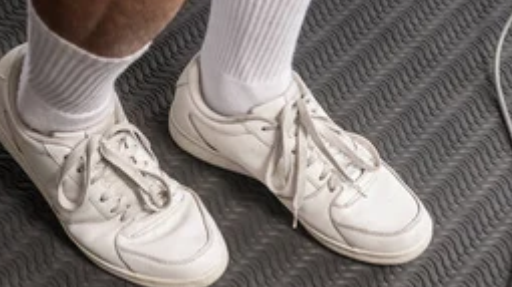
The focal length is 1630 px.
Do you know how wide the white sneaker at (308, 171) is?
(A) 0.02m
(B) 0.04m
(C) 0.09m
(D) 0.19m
C
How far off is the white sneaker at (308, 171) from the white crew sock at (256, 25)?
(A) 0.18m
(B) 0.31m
A
